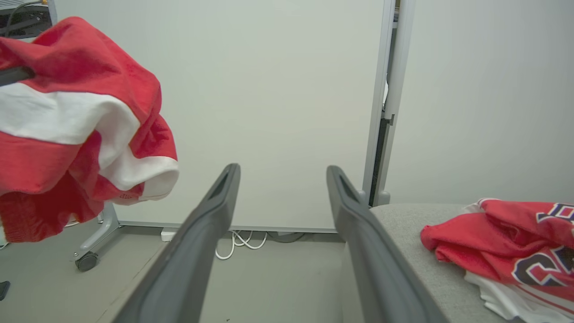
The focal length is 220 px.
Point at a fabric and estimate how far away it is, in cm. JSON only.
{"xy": [88, 146], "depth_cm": 14.1}
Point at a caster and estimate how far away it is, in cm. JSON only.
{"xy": [86, 263], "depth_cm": 72.7}
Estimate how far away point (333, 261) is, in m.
0.773
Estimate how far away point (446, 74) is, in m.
0.603
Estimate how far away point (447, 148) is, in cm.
68.0
